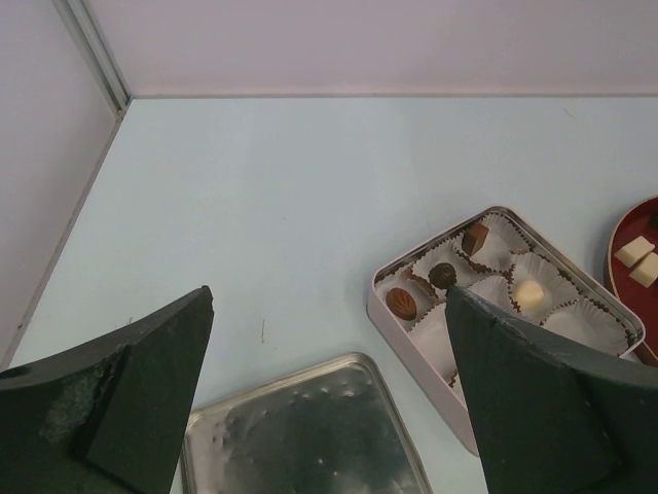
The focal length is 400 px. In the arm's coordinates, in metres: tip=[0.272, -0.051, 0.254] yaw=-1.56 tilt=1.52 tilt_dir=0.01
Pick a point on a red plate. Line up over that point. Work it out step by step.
Red plate: pixel (641, 298)
Where the gripper would land: (334, 436)
Gap right in the image ≈ 0.321 m
Gap up in the image ≈ 0.128 m
Image right, in the arm's axes = (cos(yaw), sin(yaw)) = (cos(-1.56), sin(-1.56)) = (0.011, -1.000)
Image up, in the arm's axes = (-sin(yaw), cos(yaw)) = (1.000, 0.011)
Move = gap right · image right + gap up · image up = 0.321 · (0.011, -1.000) + 0.128 · (1.000, 0.011) = (0.132, -0.320) m
Goal = tip + move = (0.272, -0.051) + (0.132, -0.320) = (0.404, -0.371) m
Length of the move = √(0.132² + (-0.320)²) = 0.346 m
Already lined up (within 0.02 m)? 0.346 ≥ 0.02, so no
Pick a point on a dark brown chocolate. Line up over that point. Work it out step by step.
Dark brown chocolate: pixel (442, 275)
Where the gripper would land: (334, 436)
Gap right in the image ≈ 0.114 m
Gap up in the image ≈ 0.149 m
Image right, in the arm's axes = (cos(yaw), sin(yaw)) = (cos(-1.56), sin(-1.56)) = (0.011, -1.000)
Image up, in the arm's axes = (-sin(yaw), cos(yaw)) = (1.000, 0.011)
Move = gap right · image right + gap up · image up = 0.114 · (0.011, -1.000) + 0.149 · (1.000, 0.011) = (0.150, -0.112) m
Goal = tip + move = (0.272, -0.051) + (0.150, -0.112) = (0.422, -0.163) m
Length of the move = √(0.150² + (-0.112)²) = 0.187 m
Already lined up (within 0.02 m)? 0.187 ≥ 0.02, so no
